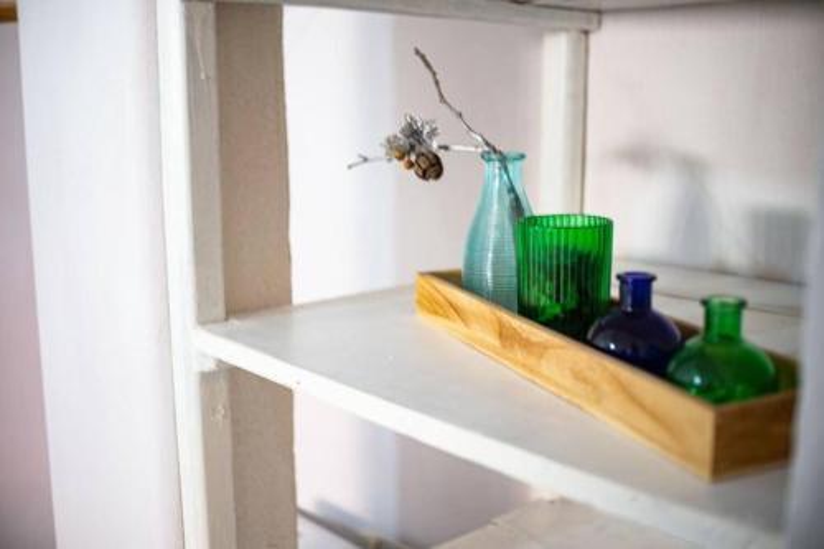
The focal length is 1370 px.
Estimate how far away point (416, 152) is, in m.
1.333
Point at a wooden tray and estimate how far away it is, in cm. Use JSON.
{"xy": [620, 386], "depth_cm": 101.8}
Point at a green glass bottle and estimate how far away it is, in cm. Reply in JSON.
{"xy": [722, 356], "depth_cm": 100.2}
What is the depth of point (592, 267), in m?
1.218
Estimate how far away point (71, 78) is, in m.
1.495
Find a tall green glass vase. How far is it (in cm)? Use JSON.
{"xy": [496, 231], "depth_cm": 130.1}
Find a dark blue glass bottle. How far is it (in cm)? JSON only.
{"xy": [636, 327], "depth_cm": 108.8}
